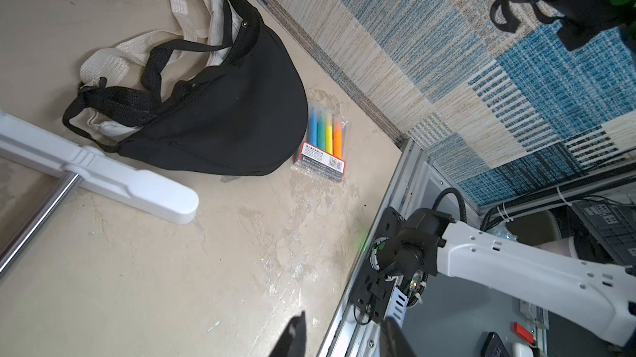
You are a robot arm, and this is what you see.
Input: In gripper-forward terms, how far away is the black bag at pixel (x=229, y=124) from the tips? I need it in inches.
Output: About 12.4 inches.
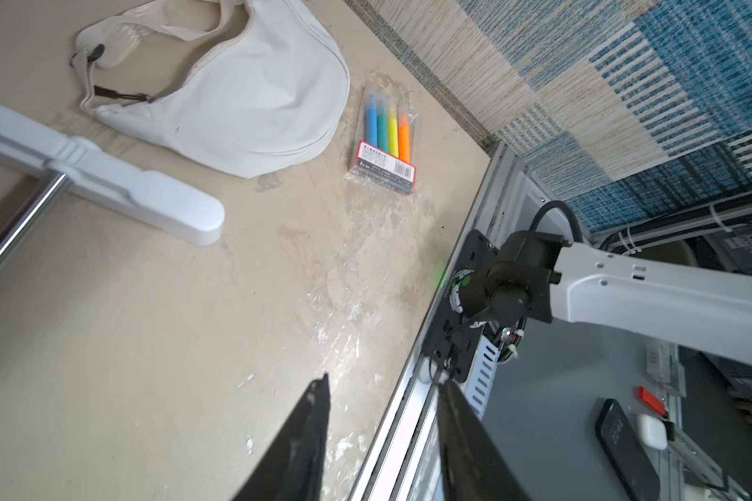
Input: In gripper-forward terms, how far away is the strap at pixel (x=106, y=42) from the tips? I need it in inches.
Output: About 11.4 inches.
